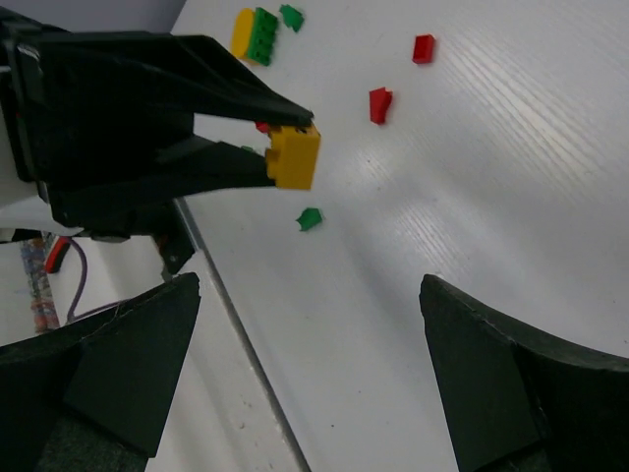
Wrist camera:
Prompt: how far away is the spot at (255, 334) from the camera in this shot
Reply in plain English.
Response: The spot at (255, 334) lies at roughly 53.0 cm from the camera.

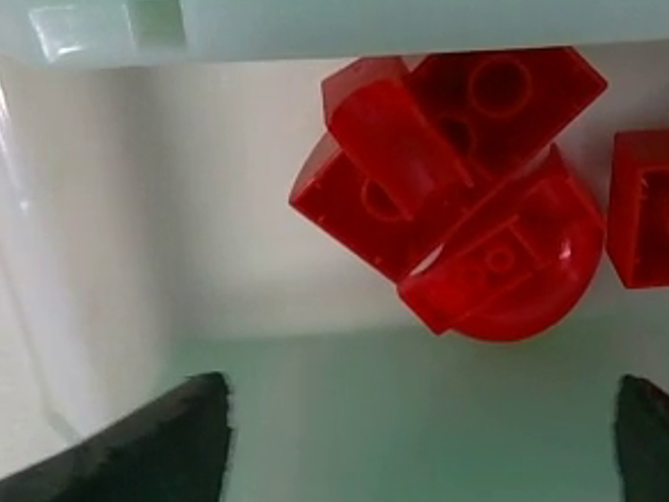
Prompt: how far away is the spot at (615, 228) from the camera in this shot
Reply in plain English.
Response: The spot at (615, 228) lies at roughly 20.3 cm from the camera.

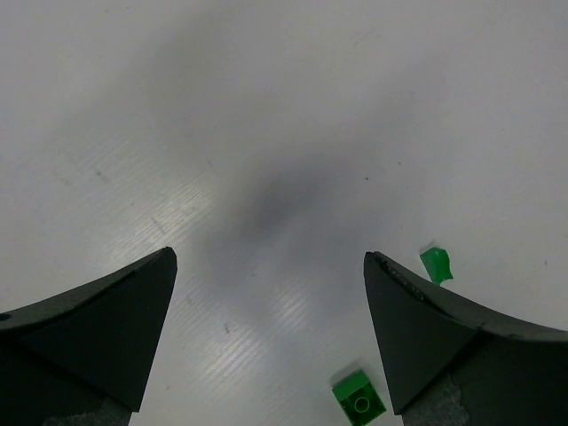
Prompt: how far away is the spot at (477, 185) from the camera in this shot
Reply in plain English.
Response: The spot at (477, 185) lies at roughly 31.8 cm from the camera.

